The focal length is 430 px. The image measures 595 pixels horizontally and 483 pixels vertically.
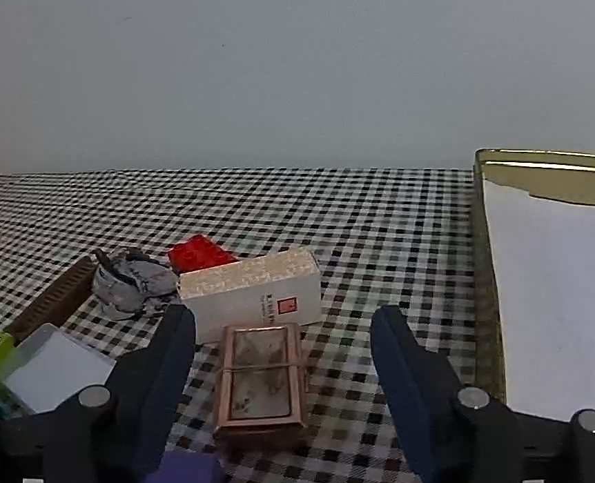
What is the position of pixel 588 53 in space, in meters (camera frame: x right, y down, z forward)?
(0.285, -0.172, 0.316)

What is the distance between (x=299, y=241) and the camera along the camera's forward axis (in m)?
0.331

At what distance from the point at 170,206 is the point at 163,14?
0.678ft

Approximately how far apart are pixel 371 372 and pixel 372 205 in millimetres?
182

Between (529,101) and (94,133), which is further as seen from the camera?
(94,133)

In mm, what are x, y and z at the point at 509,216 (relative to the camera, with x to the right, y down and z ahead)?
(167, -17, 311)

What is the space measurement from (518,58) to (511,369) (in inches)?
11.44

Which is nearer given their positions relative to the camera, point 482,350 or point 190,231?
point 482,350

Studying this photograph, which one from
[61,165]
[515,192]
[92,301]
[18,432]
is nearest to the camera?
[18,432]

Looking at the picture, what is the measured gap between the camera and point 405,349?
94 mm

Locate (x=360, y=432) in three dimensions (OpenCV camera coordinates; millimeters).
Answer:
(30, 90, 187)

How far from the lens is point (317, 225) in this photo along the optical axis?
0.347m

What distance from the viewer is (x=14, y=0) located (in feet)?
1.343

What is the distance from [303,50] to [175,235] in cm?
21.3

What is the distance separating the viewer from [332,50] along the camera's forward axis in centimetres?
38.0

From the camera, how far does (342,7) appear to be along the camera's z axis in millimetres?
354

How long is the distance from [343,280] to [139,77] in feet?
1.100

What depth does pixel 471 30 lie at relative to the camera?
0.338 m

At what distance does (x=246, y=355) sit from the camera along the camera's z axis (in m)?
0.210

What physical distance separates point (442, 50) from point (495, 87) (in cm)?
6.3

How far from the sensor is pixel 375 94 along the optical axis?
15.54 inches

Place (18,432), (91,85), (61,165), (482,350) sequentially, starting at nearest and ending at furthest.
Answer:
1. (18,432)
2. (482,350)
3. (91,85)
4. (61,165)

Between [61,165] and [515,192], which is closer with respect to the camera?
[515,192]
